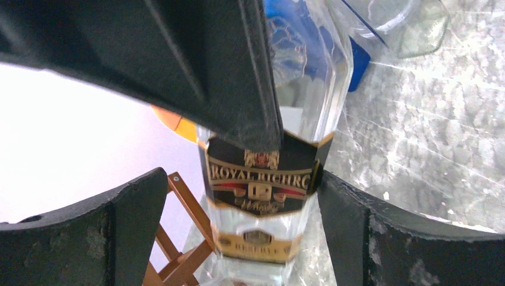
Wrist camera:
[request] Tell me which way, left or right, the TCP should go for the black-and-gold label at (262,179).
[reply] right
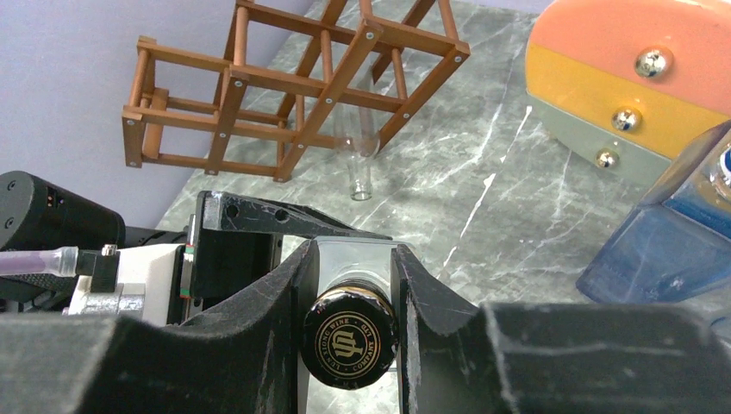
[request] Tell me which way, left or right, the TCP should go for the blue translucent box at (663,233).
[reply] right
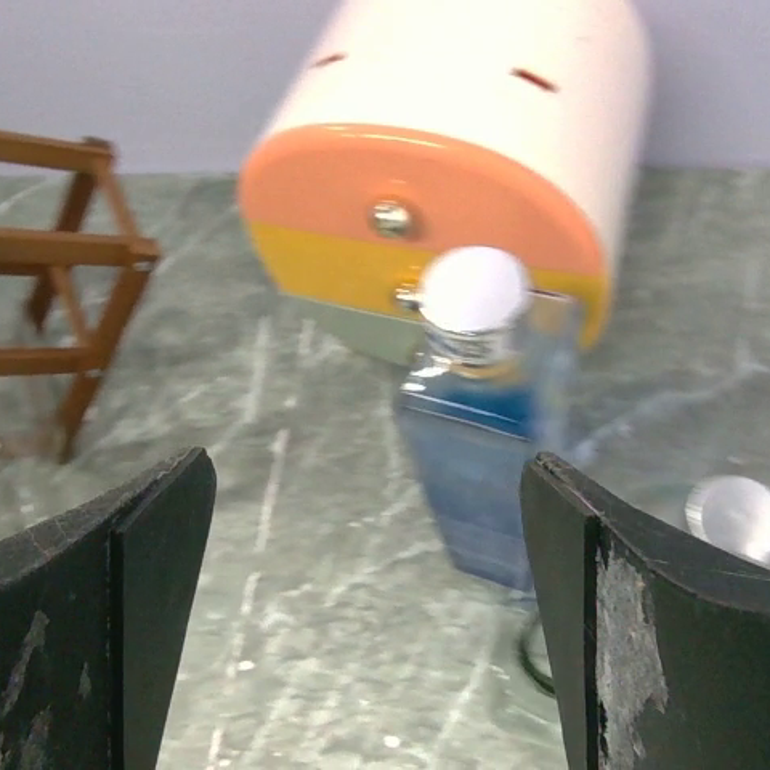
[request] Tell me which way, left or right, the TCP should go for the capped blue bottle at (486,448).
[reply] right
